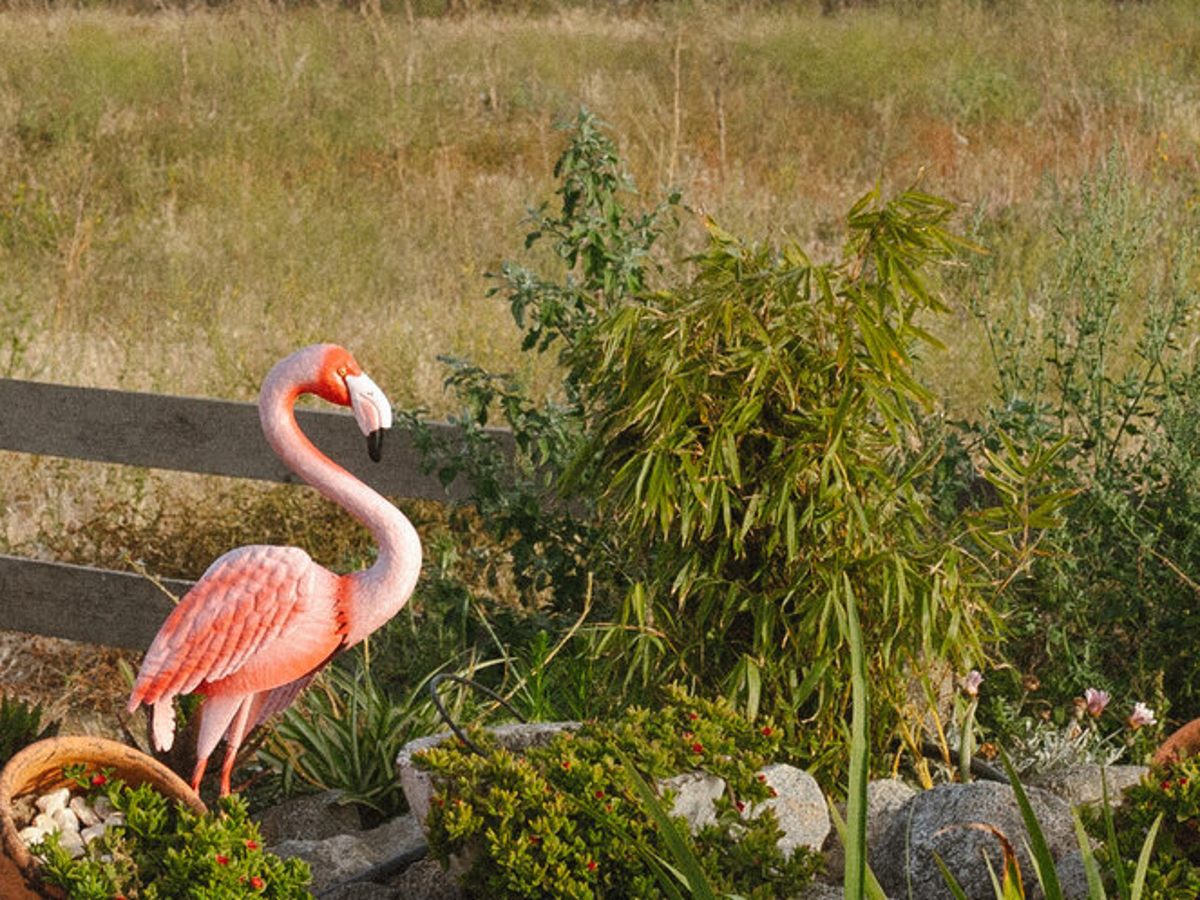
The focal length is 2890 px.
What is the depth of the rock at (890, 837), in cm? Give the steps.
Endpoints: (895, 777), (886, 893)
Actual span ≈ 23.0 cm
Apparent span = sqrt((895 - 886)^2 + (893 - 777)^2) = 116 px
Depth = focal length * actual span / apparent span = 2890 * 23.0 / 116 = 573.0 cm
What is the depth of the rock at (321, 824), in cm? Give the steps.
Endpoints: (269, 844), (386, 819)
Actual span ≈ 26.8 cm
Apparent span = sqrt((386 - 269)^2 + (844 - 819)^2) = 120 px
Depth = focal length * actual span / apparent span = 2890 * 26.8 / 120 = 645.4 cm
